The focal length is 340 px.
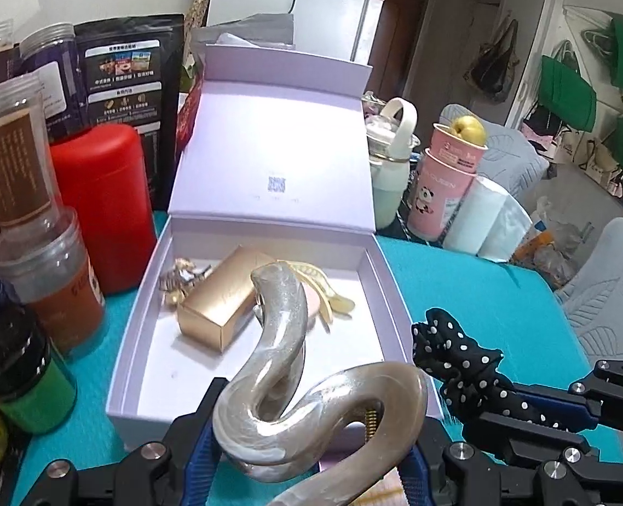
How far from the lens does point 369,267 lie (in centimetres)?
36.0

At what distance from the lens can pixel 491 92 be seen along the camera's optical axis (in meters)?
1.772

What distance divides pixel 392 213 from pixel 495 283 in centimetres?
18.5

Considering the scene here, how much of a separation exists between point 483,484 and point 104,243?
0.312 metres

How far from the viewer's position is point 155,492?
56 millimetres

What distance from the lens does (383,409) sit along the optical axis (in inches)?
3.36

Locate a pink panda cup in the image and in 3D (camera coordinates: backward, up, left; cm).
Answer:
[446,185], at (-45.4, 10.3, -19.5)

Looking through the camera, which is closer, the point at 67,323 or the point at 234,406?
the point at 234,406

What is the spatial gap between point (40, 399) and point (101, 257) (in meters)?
0.144

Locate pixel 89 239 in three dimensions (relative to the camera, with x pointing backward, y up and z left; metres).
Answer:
(-0.250, 0.018, 0.195)

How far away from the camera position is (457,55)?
2.322 m

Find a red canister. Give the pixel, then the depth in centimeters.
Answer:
(103, 201), 24.4 centimeters

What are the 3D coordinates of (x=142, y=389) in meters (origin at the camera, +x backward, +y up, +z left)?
(-0.222, -0.103, 0.133)

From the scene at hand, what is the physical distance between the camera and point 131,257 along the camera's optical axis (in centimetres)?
29.0

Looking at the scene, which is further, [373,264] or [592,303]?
[592,303]

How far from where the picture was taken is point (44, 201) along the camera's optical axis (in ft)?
0.602

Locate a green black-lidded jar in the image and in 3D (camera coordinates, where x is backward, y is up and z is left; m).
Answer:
(26,382), at (-0.147, -0.076, 0.186)

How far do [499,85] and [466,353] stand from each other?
2258 millimetres

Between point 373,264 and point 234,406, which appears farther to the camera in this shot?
point 373,264

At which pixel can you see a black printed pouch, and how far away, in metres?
[123, 75], 0.292 metres

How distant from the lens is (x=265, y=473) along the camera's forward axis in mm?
78
